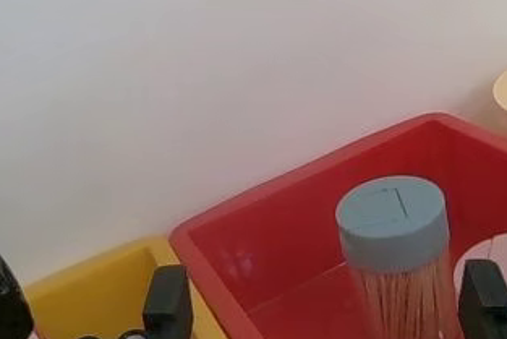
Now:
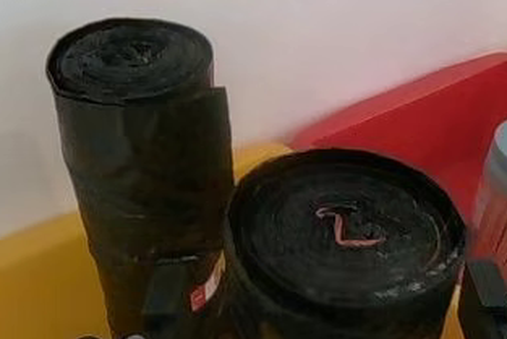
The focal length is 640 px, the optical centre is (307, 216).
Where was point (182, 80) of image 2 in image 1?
out of view
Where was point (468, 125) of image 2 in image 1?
hidden
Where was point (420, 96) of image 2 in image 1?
[316, 175]
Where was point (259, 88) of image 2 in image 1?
[119, 196]
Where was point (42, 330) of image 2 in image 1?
out of view
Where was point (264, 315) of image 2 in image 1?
on the gripper
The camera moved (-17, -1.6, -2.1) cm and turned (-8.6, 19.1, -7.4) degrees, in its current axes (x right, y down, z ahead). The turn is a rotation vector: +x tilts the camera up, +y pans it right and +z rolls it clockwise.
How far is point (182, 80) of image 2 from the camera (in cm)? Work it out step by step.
Same point in image 1: out of view, so can't triangulate
Depth ≈ 17.0 cm
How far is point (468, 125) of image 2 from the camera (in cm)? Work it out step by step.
Same point in image 1: hidden, so can't triangulate
Depth ≈ 40.5 cm
